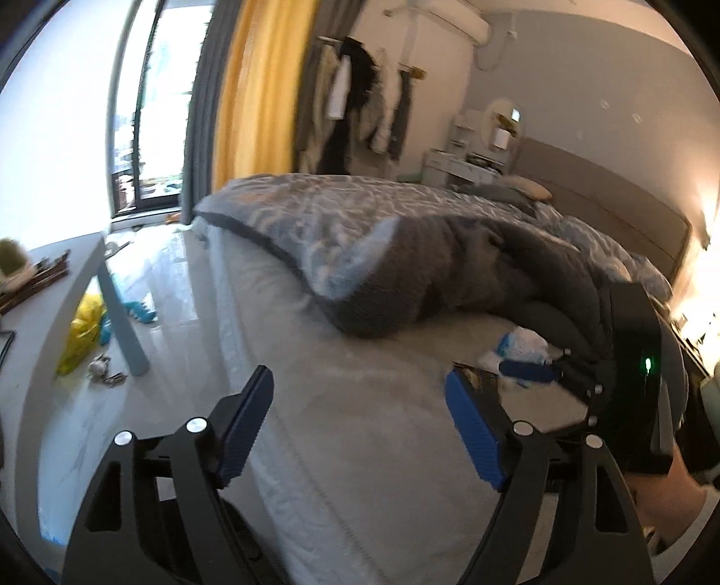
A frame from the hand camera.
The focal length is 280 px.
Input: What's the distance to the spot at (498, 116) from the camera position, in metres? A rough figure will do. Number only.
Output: 1.80
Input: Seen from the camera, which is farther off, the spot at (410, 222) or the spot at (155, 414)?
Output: spot at (155, 414)
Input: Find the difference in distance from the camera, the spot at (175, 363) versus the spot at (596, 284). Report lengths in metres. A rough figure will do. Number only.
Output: 0.31
